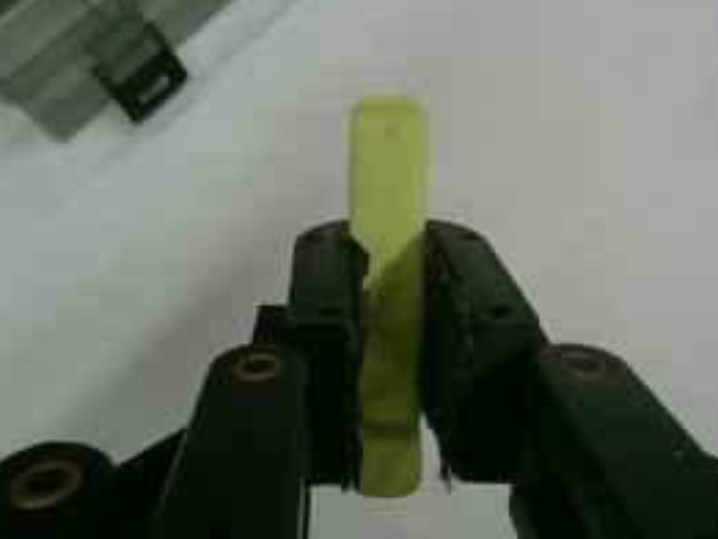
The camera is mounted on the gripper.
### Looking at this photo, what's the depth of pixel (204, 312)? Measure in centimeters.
20.1 cm

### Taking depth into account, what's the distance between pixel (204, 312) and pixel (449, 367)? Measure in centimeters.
13.6 cm

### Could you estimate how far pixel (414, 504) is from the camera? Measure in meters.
0.188 m

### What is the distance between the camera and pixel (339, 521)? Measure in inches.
7.3 in

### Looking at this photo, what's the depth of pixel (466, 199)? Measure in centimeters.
21.3 cm

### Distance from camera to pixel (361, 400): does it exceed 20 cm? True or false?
False

